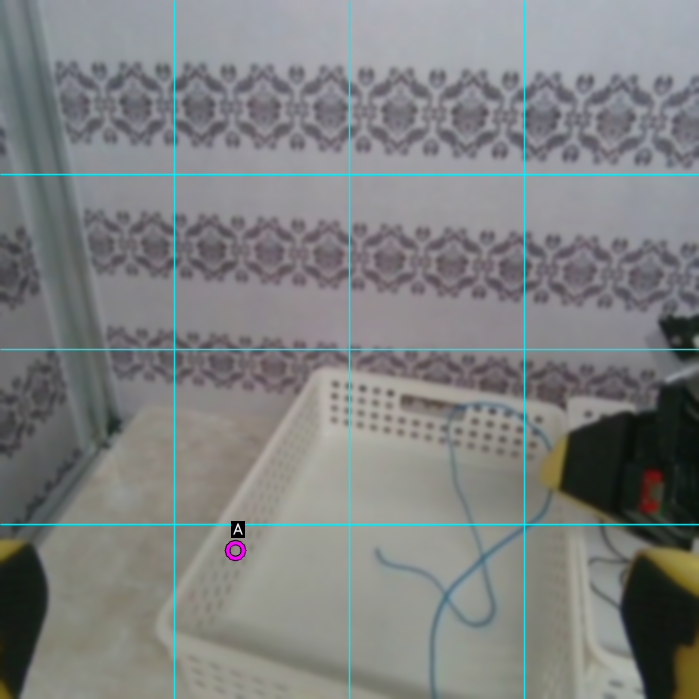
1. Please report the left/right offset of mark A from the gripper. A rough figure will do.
8cm left.
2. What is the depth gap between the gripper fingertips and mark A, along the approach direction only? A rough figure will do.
28cm.
